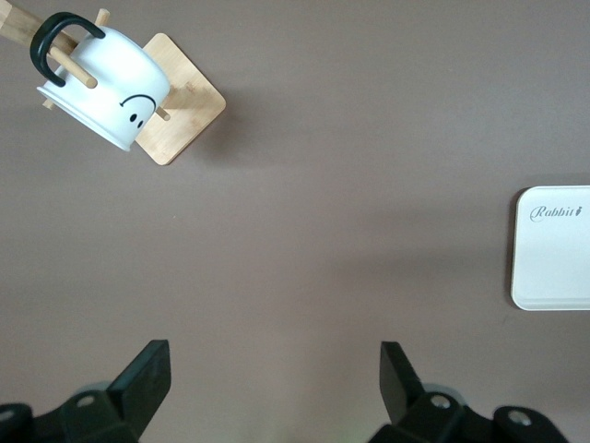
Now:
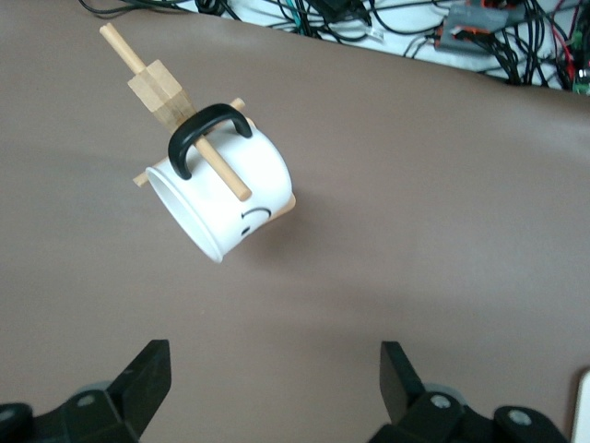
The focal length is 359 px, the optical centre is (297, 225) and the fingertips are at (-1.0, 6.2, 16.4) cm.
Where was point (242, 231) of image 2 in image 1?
[130, 118]
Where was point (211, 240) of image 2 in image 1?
[107, 134]
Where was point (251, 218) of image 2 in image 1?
[132, 105]
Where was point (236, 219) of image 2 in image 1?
[115, 108]
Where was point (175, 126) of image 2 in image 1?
[30, 43]
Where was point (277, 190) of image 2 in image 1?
[146, 77]
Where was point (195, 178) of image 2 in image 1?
[68, 83]
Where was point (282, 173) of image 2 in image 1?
[144, 63]
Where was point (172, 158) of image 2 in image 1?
[40, 70]
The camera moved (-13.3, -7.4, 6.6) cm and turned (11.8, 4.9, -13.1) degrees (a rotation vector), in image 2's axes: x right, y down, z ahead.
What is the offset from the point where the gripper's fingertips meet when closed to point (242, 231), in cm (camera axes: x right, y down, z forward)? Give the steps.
Match in image 1: (130, 118)
Lens distortion: small
Without the rotation = (130, 118) rotated by (-11.8, -4.9, 13.1) degrees = (121, 154)
Disparity in x = 121 − 242 = -121 px
Pixels from centre = 121 − 297 = -176 px
Depth = (focal length × move right − pixels from centre × move ahead) ÷ disparity = (359 × (-13.3) − (-176) × 6.6) ÷ (-121) = (-4774.7 − (-1161.6)) ÷ (-121) = -3613.1 ÷ (-121) = 29.9 cm
Right of the camera = (x − centre x) × depth ÷ focal length = (242 − 297) × 29.9 ÷ 359 = -4.6 cm
Down from the camera = (y − centre y) × depth ÷ focal length = (231 − 225) × 29.9 ÷ 359 = 0.5 cm
From the fingertips = (right, down, depth) − fingertips = (-4.6, 0.5, 29.9) − (-1.0, 6.2, 16.4) = (-3.6, -5.7, 13.5) cm
Would the fingertips close on that exact spot? no
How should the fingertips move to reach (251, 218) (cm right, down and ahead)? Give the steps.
Match in image 1: (132, 105)
Lens distortion: small
Without the rotation = (132, 105) rotated by (-11.8, -4.9, 13.1) degrees = (127, 143)
Disparity in x = 127 − 251 = -124 px
Pixels from centre = 127 − 297 = -170 px
Depth = (focal length × move right − pixels from centre × move ahead) ÷ disparity = (359 × (-13.3) − (-170) × 6.6) ÷ (-124) = (-4774.7 − (-1122)) ÷ (-124) = -3652.7 ÷ (-124) = 29.5 cm
Right of the camera = (x − centre x) × depth ÷ focal length = (251 − 297) × 29.5 ÷ 359 = -3.8 cm
Down from the camera = (y − centre y) × depth ÷ focal length = (218 − 225) × 29.5 ÷ 359 = -0.6 cm
From the fingertips = (right, down, depth) − fingertips = (-3.8, -0.6, 29.5) − (-1.0, 6.2, 16.4) = (-2.8, -6.8, 13.1) cm
Would the fingertips close on that exact spot? no
